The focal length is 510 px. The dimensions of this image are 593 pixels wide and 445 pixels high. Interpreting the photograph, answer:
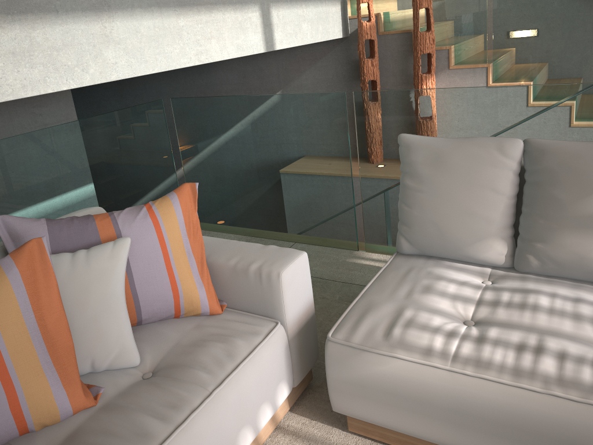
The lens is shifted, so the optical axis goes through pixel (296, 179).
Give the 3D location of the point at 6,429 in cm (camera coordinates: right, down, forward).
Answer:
(-73, 63, 129)

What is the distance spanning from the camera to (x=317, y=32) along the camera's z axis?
14.2ft

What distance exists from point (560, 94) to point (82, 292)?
2.14 meters

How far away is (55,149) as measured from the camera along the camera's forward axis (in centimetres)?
286

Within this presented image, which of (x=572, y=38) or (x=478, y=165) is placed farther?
(x=572, y=38)

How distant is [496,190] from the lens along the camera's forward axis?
1.92 metres

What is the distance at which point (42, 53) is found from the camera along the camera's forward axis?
7.32ft

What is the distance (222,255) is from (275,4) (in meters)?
2.43

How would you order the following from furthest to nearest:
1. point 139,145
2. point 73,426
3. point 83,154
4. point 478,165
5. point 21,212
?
point 139,145, point 83,154, point 21,212, point 478,165, point 73,426

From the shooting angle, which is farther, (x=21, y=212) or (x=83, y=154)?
(x=83, y=154)

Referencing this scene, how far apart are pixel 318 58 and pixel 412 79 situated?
3.21 feet

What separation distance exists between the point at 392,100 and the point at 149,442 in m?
2.01

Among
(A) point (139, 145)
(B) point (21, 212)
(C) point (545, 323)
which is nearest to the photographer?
(C) point (545, 323)

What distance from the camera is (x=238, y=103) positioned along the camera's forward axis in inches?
128

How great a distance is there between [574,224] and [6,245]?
1.91 metres

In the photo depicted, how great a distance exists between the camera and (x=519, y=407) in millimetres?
1365

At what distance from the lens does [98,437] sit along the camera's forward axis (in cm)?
133

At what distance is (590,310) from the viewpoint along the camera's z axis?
1.63m

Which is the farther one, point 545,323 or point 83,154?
point 83,154

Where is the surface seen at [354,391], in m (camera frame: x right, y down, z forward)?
(0.19, 0.68, 1.64)

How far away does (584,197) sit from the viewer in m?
1.75

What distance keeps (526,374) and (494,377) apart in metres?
0.08

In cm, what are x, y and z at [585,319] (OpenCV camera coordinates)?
(90, 43, 158)
